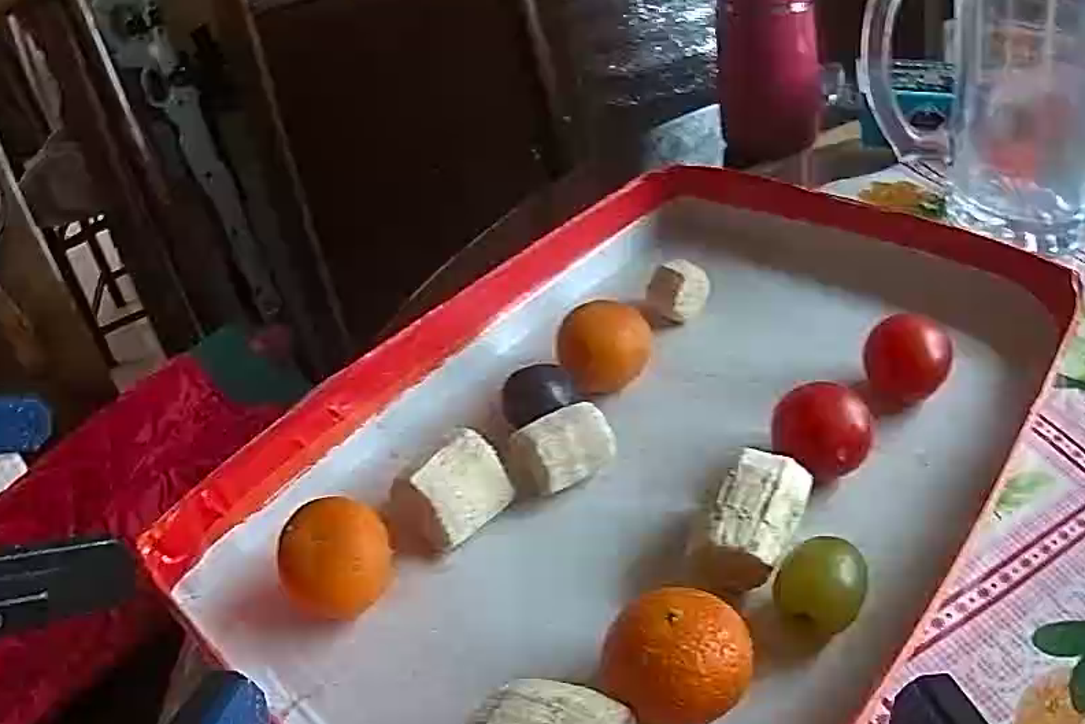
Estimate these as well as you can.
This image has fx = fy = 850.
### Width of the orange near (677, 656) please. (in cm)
3.4

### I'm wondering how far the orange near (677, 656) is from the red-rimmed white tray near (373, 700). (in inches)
3.5

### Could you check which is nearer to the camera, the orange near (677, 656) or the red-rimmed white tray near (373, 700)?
orange

